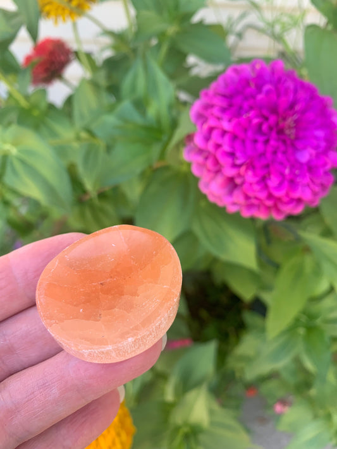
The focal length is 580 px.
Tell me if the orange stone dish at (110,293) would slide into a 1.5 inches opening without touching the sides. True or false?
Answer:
false
